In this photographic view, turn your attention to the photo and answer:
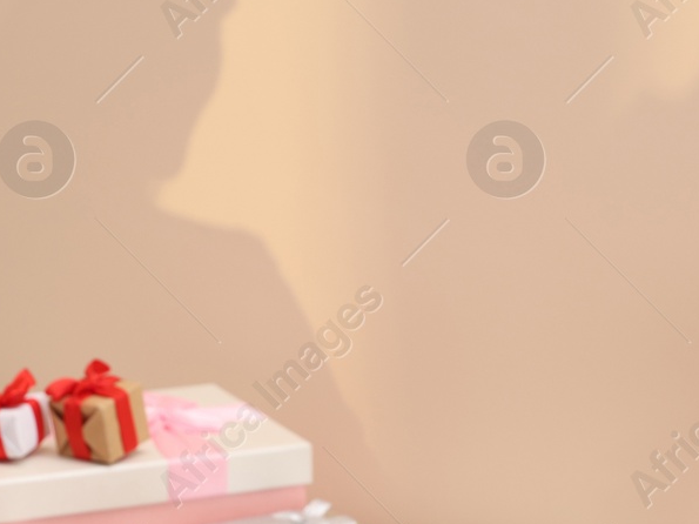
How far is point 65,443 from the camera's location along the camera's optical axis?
4.66 feet

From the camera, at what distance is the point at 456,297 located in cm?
160

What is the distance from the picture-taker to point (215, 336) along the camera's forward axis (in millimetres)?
1793

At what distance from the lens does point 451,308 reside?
5.26 feet

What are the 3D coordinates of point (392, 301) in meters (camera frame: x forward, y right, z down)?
(1.65, 0.05, 0.04)

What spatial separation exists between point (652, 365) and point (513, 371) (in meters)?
0.16

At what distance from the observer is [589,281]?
4.92 ft

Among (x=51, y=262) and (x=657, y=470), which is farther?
(x=51, y=262)

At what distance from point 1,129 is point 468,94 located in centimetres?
66

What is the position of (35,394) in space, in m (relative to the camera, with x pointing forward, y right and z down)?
(1.51, -0.32, 0.13)

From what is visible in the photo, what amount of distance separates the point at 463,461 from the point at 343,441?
157 mm

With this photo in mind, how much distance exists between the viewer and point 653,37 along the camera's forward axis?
1.43 metres

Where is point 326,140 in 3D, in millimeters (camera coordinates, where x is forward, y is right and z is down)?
(1671, -26, -131)

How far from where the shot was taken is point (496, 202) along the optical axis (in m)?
1.55

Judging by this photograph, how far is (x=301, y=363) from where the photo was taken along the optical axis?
172cm

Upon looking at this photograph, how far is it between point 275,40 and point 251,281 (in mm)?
271

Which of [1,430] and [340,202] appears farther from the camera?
[340,202]

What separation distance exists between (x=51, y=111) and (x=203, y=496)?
64 cm

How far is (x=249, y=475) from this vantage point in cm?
145

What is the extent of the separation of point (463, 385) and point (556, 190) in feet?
0.78
